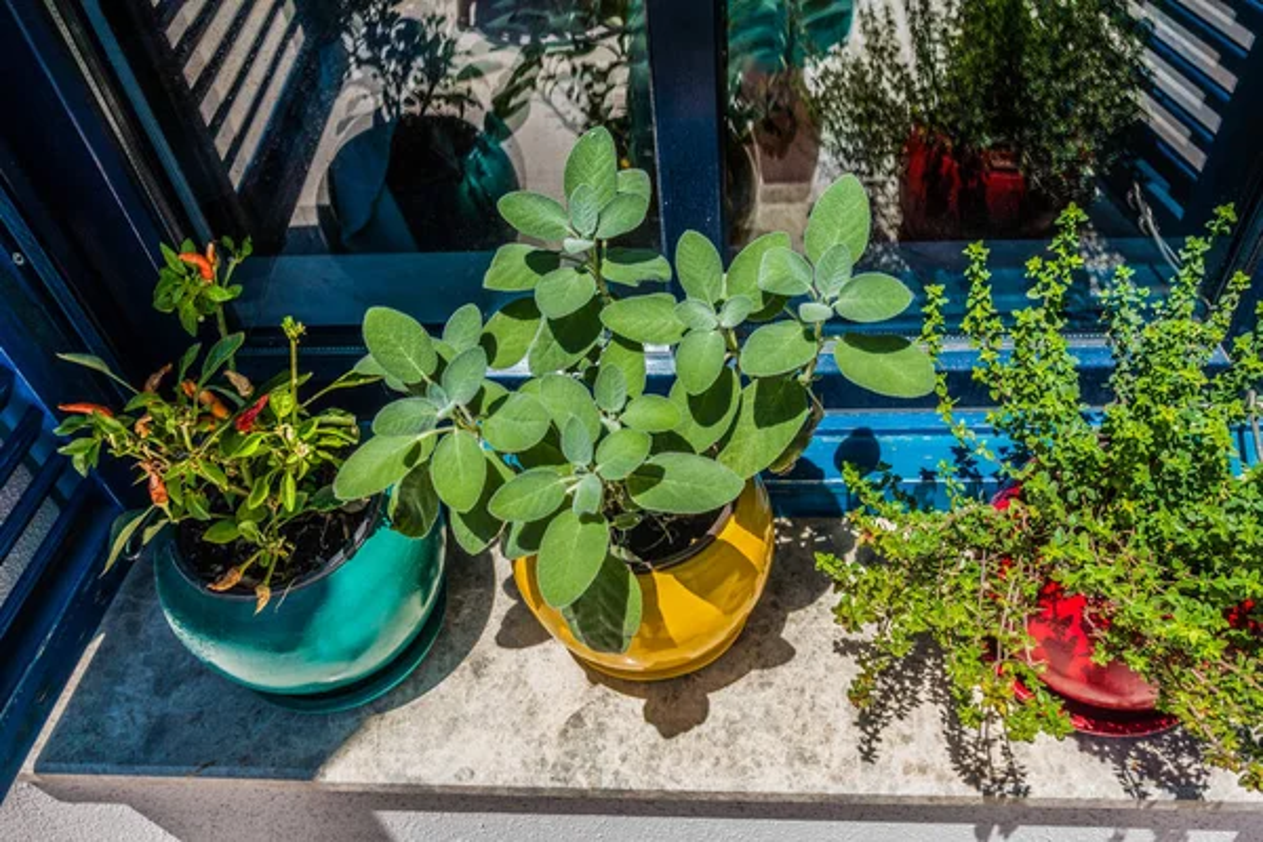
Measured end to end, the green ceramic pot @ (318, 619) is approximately 0.167m.
